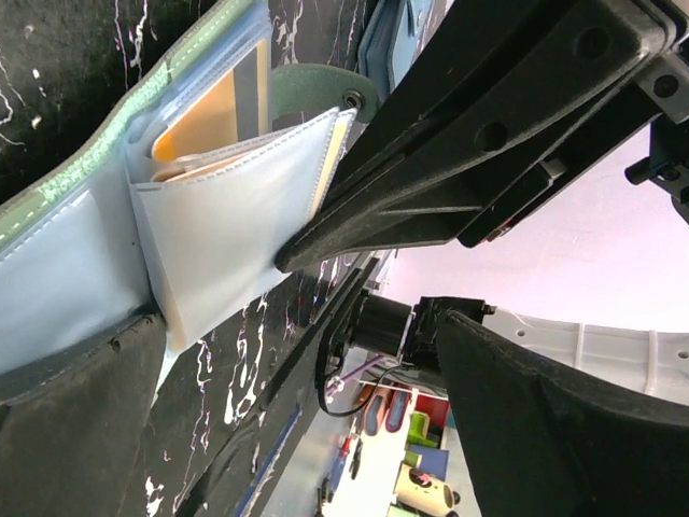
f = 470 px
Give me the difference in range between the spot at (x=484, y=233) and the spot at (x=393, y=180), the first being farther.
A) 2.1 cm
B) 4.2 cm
B
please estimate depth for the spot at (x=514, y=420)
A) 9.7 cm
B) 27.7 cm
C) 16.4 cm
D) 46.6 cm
A
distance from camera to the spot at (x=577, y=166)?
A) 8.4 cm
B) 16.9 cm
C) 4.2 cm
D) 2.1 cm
B
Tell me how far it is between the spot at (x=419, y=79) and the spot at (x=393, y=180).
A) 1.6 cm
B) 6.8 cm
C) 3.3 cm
C
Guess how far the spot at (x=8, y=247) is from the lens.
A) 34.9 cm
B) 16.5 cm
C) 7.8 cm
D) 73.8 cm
C
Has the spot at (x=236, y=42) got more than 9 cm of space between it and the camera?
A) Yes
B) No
A
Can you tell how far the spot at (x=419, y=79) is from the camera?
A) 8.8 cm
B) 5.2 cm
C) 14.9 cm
C
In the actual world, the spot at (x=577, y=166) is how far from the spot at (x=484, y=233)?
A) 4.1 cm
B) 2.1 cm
A
